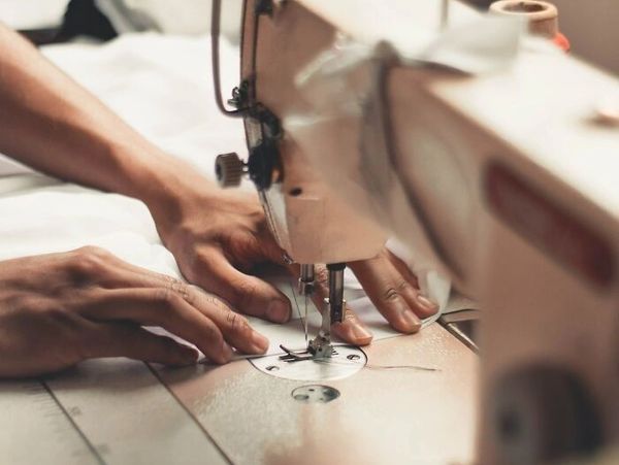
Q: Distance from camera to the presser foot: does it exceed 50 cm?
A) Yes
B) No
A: A)
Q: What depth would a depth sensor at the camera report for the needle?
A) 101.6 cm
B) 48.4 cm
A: A)
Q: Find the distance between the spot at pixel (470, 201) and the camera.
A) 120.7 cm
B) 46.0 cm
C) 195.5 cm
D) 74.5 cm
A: D)
